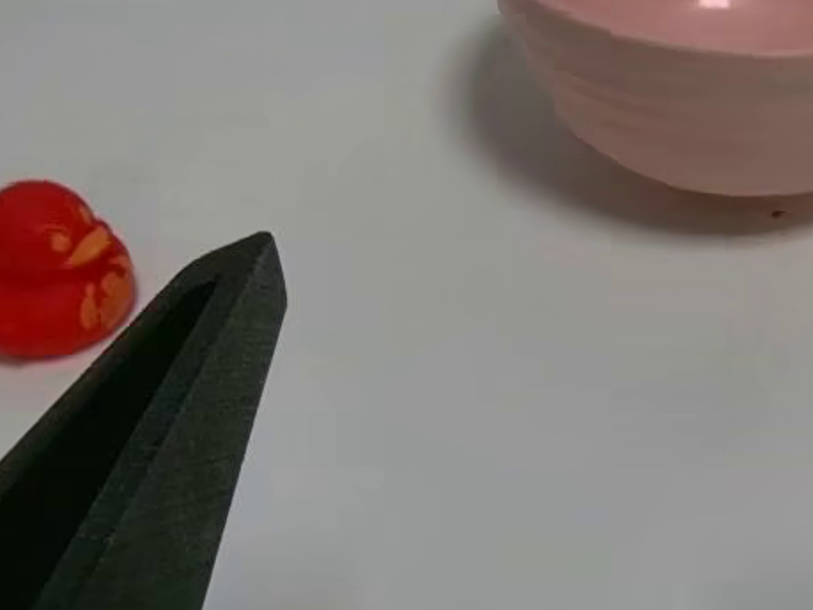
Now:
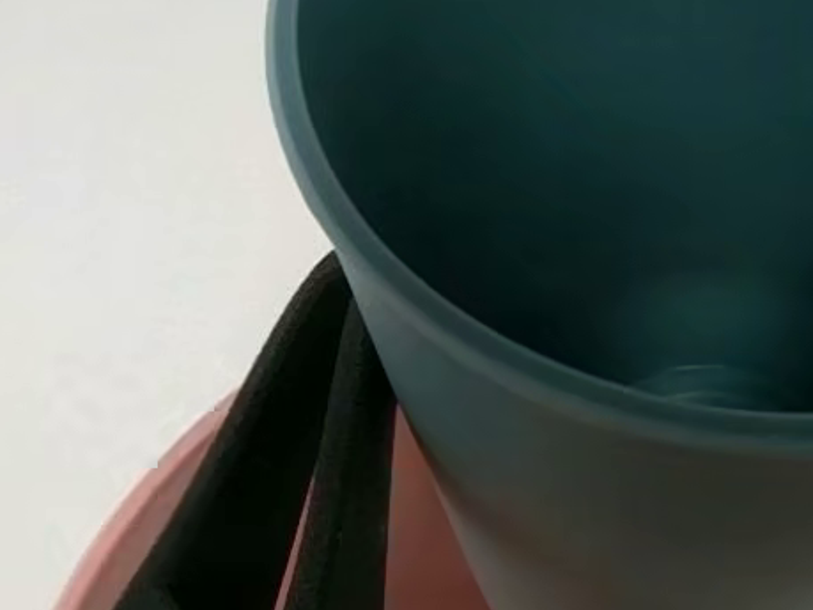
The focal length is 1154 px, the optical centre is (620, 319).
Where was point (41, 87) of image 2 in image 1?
out of view
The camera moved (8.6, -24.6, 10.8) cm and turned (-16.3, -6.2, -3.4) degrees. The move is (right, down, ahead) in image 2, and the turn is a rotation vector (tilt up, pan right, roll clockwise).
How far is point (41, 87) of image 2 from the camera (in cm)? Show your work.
In image 1: out of view, so can't triangulate
Estimated depth ≈ 31.6 cm
